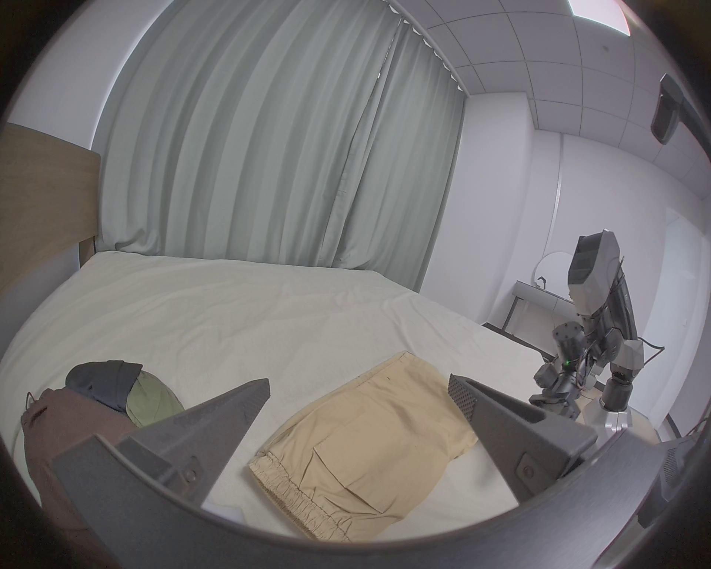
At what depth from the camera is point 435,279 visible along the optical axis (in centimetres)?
217.7

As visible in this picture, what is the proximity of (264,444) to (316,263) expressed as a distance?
1243 millimetres

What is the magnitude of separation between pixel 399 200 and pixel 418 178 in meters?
0.345

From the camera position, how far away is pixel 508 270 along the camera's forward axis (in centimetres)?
195.9

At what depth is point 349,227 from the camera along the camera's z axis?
1.455 meters

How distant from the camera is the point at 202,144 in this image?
66.9 cm

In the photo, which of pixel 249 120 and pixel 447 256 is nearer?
pixel 249 120

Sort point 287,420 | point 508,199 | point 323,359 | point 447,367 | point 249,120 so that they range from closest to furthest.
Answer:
1. point 287,420
2. point 323,359
3. point 447,367
4. point 249,120
5. point 508,199

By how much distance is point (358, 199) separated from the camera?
1.389m

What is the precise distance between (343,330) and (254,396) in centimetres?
54.5

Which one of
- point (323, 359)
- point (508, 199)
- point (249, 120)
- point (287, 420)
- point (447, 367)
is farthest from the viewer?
point (508, 199)

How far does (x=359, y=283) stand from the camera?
3.995 feet

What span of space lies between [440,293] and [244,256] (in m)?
2.020

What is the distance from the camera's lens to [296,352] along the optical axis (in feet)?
1.451

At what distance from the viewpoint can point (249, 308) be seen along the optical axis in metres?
0.567

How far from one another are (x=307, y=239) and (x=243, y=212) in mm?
478

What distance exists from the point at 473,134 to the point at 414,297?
2.170 m

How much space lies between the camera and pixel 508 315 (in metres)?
1.956

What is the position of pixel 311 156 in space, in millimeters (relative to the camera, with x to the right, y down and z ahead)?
(-274, -804, 1050)

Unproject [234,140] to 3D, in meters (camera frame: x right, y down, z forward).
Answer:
(-0.622, -0.745, 0.740)

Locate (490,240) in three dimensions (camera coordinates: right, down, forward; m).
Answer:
(1.474, -0.493, 1.808)

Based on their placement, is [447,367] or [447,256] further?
[447,256]

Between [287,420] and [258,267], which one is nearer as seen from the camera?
[287,420]
